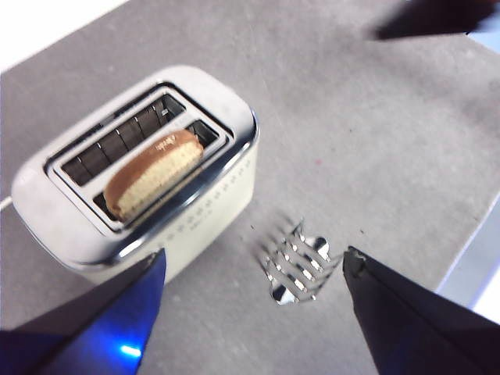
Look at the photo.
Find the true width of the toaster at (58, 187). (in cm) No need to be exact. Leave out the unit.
25
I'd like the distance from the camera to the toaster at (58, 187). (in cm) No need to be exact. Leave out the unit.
35
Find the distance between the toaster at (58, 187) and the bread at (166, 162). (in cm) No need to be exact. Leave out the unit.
12
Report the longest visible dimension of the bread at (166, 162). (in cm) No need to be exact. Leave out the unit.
10
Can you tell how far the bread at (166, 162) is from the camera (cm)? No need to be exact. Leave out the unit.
32
